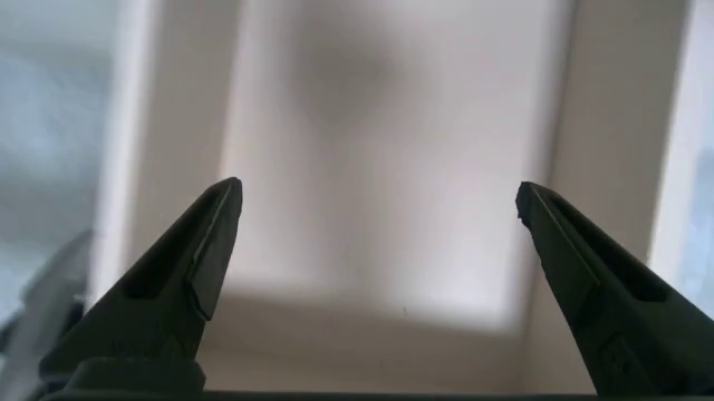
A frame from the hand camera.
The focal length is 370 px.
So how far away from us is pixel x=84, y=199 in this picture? About 733 millimetres.
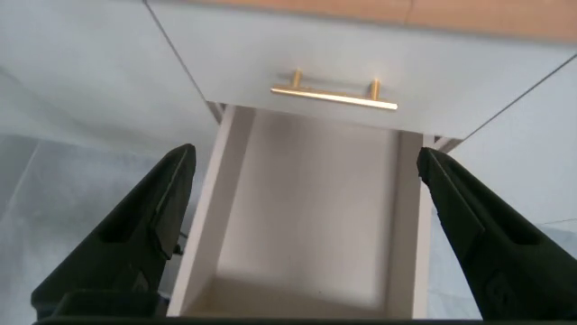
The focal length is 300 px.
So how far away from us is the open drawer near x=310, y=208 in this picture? About 595 millimetres.
